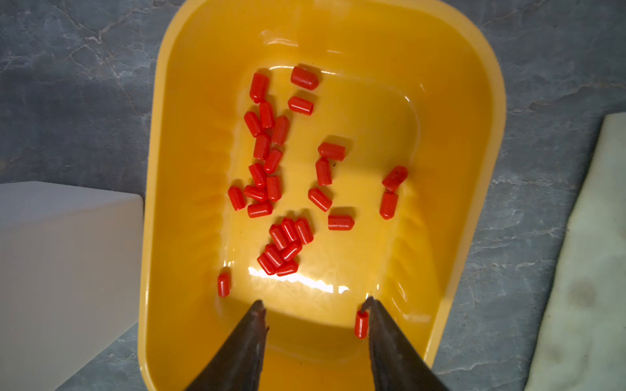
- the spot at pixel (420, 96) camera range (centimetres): 14.9
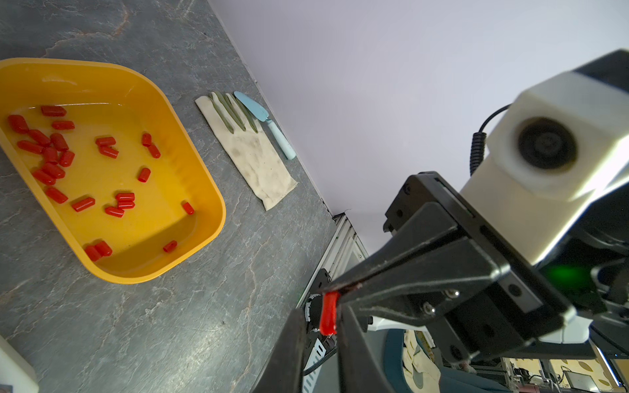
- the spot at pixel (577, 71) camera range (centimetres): 7.2
